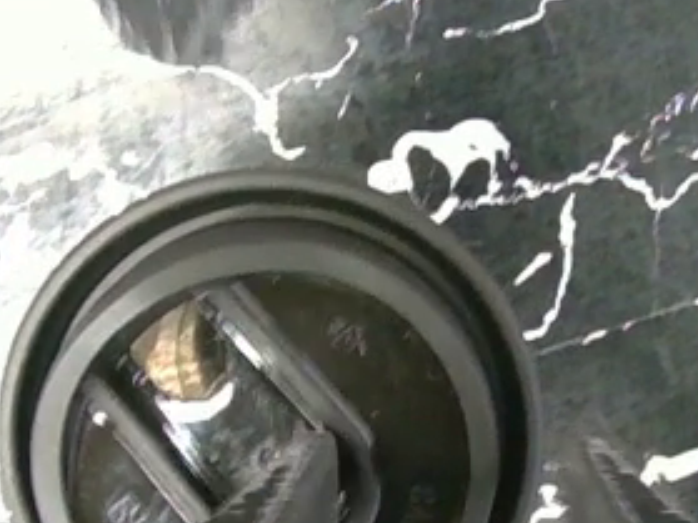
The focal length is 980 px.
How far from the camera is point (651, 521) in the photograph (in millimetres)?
101

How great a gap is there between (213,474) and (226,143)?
11.8 centimetres

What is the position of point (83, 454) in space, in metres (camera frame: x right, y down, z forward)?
(-0.039, 0.029, 0.150)

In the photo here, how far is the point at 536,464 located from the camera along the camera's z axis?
0.16m

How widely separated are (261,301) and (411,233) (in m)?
0.03

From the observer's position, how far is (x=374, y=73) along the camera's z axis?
0.821 feet

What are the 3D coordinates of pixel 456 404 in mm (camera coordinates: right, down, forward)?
(16, 22, 148)

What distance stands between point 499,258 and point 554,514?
0.07 m

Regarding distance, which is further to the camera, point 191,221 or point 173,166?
point 173,166

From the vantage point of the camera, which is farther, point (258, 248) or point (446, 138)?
point (446, 138)

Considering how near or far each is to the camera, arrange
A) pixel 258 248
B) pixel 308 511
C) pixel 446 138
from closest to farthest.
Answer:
pixel 308 511 < pixel 258 248 < pixel 446 138

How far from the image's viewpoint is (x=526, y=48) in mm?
248

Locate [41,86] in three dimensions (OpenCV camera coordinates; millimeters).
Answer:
(-75, -42, 253)

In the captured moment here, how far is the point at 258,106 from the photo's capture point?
252 mm

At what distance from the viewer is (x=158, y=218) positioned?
157mm

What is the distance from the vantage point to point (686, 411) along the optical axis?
0.26 meters

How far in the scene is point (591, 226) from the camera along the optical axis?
25.2cm

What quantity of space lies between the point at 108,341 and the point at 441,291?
0.163 feet

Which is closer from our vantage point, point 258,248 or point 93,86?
point 258,248

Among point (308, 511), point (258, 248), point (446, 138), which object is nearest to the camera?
point (308, 511)

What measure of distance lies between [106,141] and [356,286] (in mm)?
128

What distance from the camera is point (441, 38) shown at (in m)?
0.25

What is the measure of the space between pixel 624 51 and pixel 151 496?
16.6 centimetres
